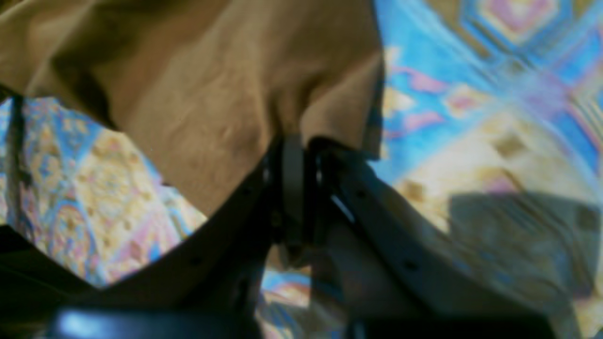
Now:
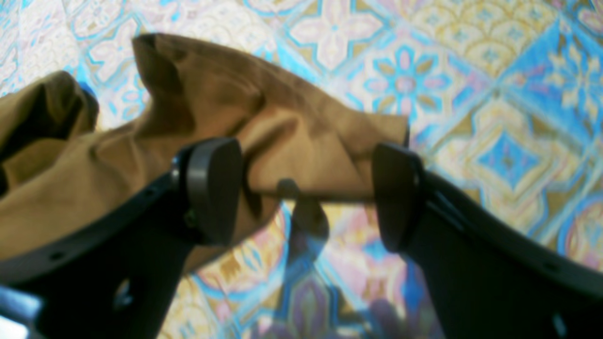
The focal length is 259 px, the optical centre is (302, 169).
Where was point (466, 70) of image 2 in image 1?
out of view
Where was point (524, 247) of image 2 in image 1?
on the gripper
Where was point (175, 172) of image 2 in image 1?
on the gripper
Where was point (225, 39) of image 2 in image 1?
out of view
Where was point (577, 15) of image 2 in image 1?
out of view
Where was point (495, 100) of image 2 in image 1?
out of view
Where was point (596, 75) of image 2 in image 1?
out of view
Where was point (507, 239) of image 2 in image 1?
on the gripper
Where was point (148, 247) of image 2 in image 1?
on the gripper
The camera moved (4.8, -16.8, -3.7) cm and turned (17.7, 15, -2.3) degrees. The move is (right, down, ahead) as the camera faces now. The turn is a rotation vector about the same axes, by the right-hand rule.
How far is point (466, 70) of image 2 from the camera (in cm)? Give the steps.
Match in image 1: out of view, so can't triangulate
Depth ≈ 20.0 cm
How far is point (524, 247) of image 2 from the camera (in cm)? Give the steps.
Match in image 1: it moves with the camera, so can't triangulate
Depth ≈ 5.5 cm
